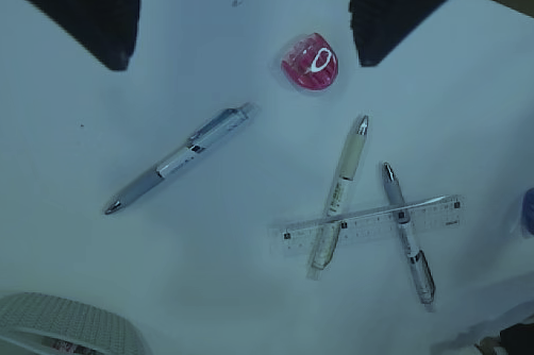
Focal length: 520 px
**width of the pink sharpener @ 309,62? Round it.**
4 cm.

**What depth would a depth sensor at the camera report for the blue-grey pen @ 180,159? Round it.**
41 cm.

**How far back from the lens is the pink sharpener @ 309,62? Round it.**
40 cm.

